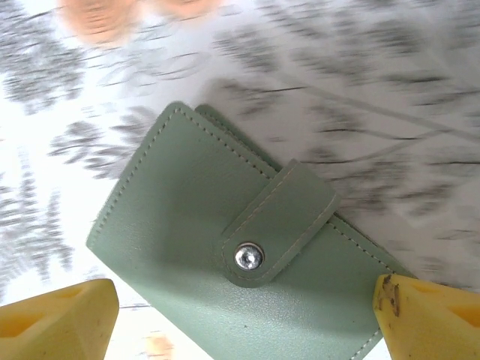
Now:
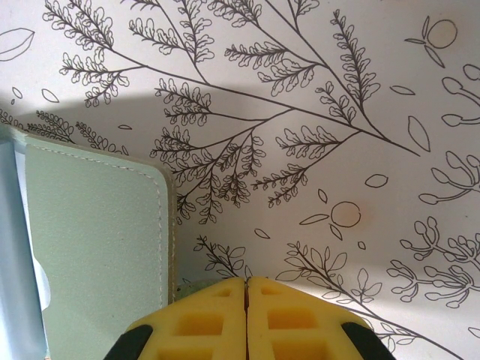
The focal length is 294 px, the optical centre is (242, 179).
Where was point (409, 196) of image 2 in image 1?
out of view
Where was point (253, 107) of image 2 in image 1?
[403, 127]
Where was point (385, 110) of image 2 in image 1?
out of view
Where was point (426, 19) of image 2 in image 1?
out of view
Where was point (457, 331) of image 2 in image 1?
out of view
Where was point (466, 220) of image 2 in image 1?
out of view
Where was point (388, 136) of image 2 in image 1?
out of view
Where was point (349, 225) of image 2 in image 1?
out of view
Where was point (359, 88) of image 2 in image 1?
out of view
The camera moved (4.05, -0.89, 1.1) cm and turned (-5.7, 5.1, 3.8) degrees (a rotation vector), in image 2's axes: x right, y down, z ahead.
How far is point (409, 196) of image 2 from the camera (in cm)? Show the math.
Same point in image 1: out of view, so can't triangulate
Depth by eye: about 8.7 cm
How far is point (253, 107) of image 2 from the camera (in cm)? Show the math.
Same point in image 1: (403, 127)
Lens distortion: small
With the camera's turn undone = (403, 127) rotated by (5.7, -5.1, -3.8) degrees = (369, 90)
Shift in x = 369 - 253 = 116 px
Pixels from centre = 369 - 242 = 127 px
Depth = (focal length * move right - pixels from centre * move ahead) / shift = (294 * 4.05 - 127 * 1.1) / 116 = (1190.7 - 139.7) / 116 = 1051 / 116 = 9.1 cm
